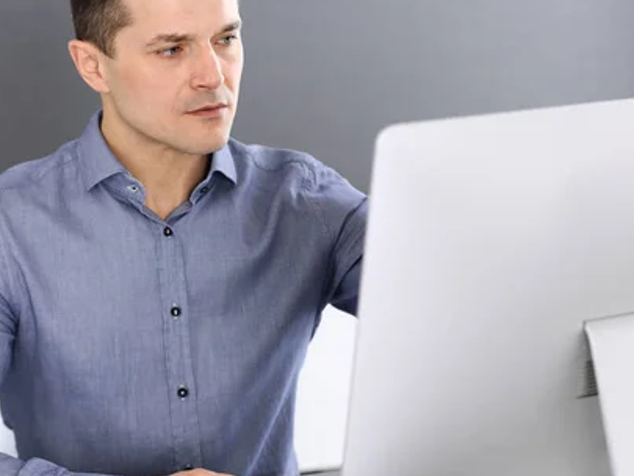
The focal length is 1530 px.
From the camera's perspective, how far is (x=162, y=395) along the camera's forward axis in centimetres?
216

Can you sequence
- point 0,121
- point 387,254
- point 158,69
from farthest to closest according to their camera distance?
point 0,121
point 158,69
point 387,254

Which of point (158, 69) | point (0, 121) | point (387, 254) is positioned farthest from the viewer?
point (0, 121)

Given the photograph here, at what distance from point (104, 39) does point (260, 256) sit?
385mm

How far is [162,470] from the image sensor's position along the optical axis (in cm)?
217

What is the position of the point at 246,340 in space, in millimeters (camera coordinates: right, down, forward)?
(-102, 148, 2212)

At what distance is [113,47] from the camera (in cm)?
215

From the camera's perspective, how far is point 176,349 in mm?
2161

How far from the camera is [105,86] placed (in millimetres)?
2200

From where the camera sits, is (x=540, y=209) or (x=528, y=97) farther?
(x=528, y=97)

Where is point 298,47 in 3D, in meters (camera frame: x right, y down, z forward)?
(-0.04, -0.45, 3.64)

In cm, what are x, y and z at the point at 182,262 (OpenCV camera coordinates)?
(-19, 3, 218)

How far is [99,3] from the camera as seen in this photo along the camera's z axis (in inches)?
85.1

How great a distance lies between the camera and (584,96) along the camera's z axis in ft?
13.1

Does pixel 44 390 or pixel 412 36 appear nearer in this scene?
pixel 44 390

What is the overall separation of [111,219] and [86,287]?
0.34 ft

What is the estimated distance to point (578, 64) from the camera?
3985mm

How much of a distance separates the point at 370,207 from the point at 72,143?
98 cm

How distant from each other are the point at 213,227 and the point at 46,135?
51.4 inches

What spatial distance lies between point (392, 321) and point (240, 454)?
913 mm

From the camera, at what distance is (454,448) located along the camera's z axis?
1451mm

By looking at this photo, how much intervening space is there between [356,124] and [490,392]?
2.33 m

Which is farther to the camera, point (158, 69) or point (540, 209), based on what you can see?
point (158, 69)
